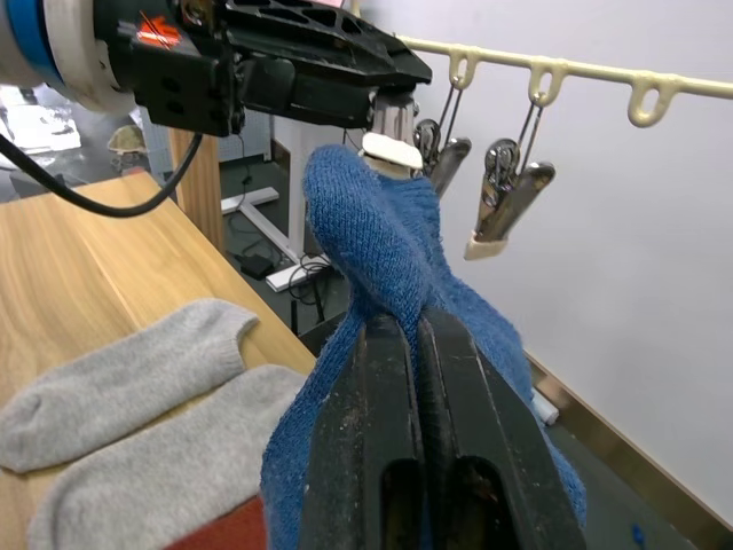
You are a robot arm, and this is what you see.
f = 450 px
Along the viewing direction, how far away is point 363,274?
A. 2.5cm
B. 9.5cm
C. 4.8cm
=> B
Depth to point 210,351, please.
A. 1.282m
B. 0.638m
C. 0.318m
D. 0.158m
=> C
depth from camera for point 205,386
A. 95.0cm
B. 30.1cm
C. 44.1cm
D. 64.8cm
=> B
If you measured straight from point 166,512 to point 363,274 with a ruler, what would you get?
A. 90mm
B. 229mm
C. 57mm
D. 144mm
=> B
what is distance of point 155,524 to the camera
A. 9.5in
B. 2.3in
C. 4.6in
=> A
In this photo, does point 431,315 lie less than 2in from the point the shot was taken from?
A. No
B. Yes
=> A
